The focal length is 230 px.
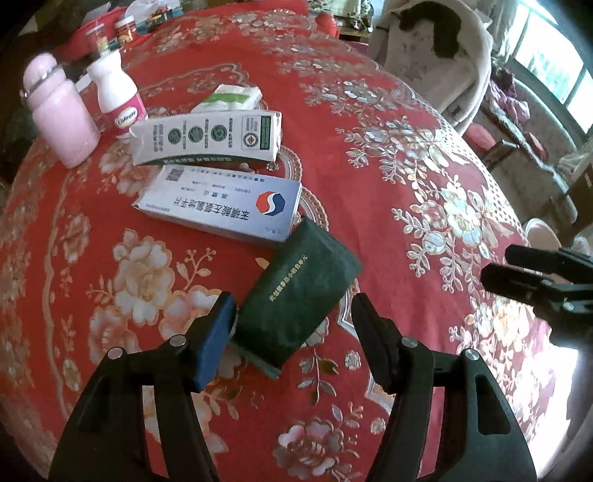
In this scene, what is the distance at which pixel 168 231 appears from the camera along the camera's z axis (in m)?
0.15

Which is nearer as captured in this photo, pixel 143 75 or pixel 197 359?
pixel 197 359

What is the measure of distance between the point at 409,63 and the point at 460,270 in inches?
33.61

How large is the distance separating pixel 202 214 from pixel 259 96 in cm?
16.0

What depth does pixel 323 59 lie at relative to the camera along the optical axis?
30.0 centimetres

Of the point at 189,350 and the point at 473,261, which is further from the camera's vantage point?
the point at 473,261

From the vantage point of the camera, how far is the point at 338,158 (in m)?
0.19

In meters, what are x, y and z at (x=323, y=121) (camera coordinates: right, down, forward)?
(0.031, -0.123, 0.209)

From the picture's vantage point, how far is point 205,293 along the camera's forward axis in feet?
0.43

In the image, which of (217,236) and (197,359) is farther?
(217,236)

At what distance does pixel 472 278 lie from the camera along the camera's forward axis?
145 millimetres

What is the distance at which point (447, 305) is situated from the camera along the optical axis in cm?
13.6

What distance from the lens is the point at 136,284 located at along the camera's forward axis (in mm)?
130

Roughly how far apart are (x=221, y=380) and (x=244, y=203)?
10.8 centimetres

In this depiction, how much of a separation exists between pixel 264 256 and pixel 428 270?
0.12 metres

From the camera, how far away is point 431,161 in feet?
0.65

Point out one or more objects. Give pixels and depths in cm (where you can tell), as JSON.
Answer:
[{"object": "pink flask", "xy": [59, 114]}, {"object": "dark green packet", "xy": [299, 297], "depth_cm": 11.4}, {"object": "tissue pack", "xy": [231, 99], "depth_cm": 18.9}, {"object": "blue-white medicine box", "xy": [222, 207], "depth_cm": 13.6}, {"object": "white pill bottle", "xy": [118, 100]}, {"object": "red floral tablecloth", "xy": [389, 166], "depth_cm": 18.7}]

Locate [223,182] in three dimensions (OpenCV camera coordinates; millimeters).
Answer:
(-46, -40, 144)
